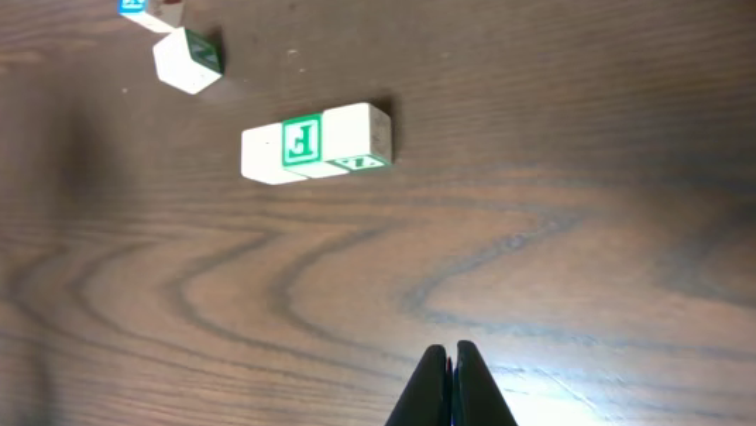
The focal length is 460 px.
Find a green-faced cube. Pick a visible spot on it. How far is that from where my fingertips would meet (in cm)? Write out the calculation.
Where the fingertips would meet: pixel (442, 382), depth ≈ 9.5 cm
Green-faced cube: pixel (188, 61), depth ≈ 31.5 cm
Forward = object depth - fingertip depth = 31.5 - 9.5 = 22.0 cm
Right of the fingertips ≈ -17.6 cm
Down from the fingertips ≈ -14.1 cm
Distance = √(forward² + right² + down²) = √(22.0² + (-17.6)² + (-14.1)²) = 31.5 cm
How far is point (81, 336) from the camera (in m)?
0.36
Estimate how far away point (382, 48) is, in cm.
29.2
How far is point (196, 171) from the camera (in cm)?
33.9
